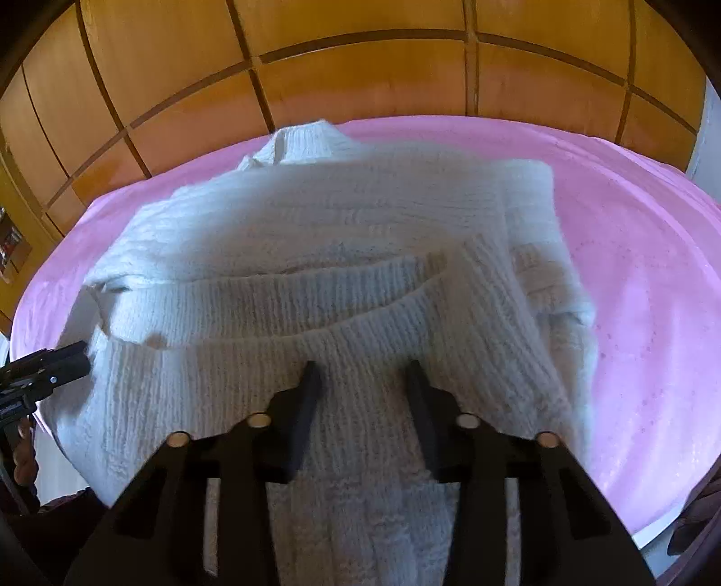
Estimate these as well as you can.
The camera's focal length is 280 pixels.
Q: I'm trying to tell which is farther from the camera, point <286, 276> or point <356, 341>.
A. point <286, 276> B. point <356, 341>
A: A
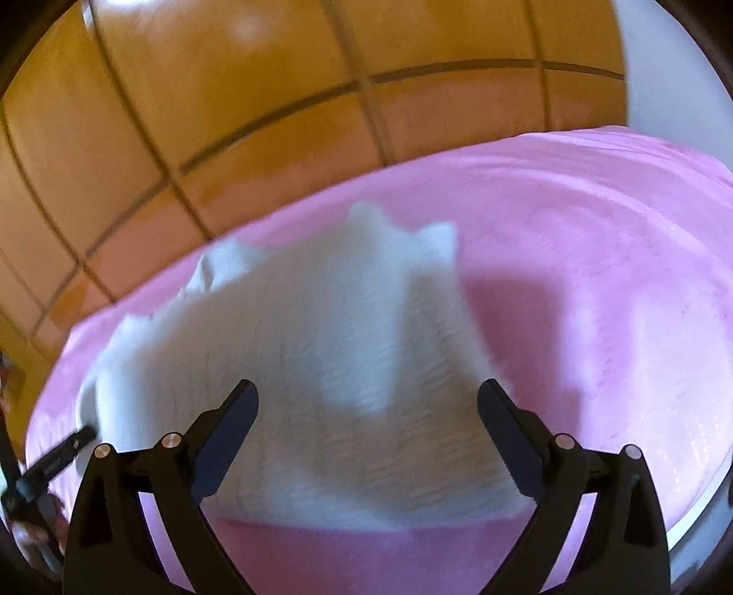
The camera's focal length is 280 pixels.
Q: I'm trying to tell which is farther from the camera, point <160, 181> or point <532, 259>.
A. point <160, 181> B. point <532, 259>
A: A
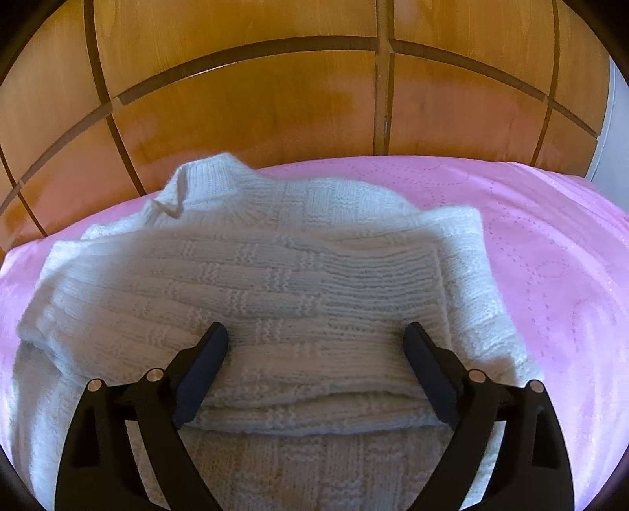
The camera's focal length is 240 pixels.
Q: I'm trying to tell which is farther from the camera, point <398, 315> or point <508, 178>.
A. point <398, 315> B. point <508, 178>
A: B
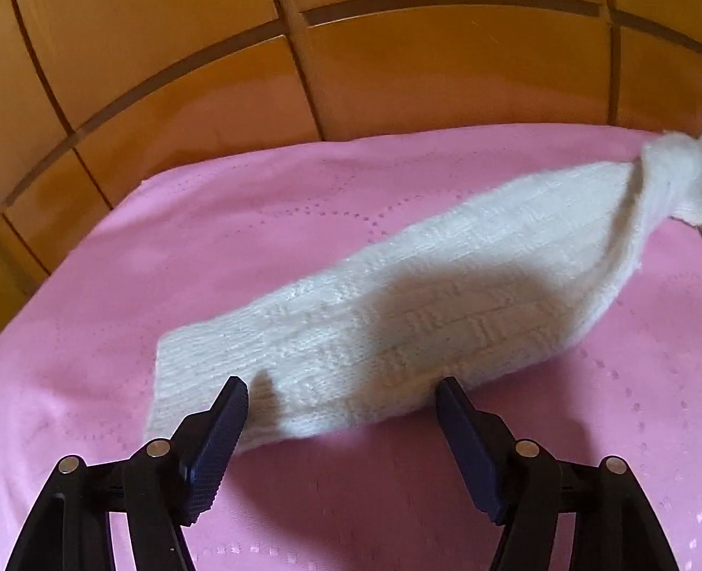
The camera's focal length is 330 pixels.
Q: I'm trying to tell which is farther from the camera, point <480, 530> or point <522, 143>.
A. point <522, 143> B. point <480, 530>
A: A
